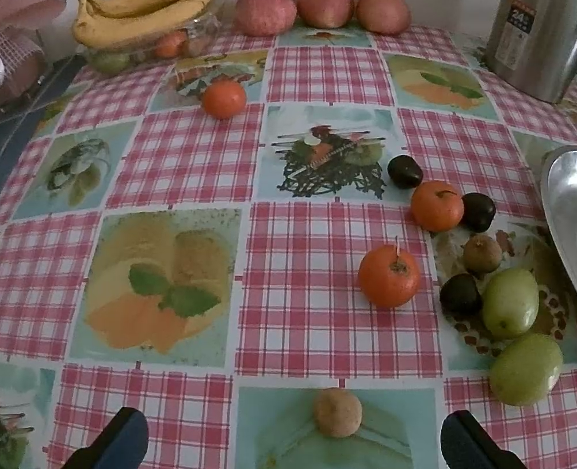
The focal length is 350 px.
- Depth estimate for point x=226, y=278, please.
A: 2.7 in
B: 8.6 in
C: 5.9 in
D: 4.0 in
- B
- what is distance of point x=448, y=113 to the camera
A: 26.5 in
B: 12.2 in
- B
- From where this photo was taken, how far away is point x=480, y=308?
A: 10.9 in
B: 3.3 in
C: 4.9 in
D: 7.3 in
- D
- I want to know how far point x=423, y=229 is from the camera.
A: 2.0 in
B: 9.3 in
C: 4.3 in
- B
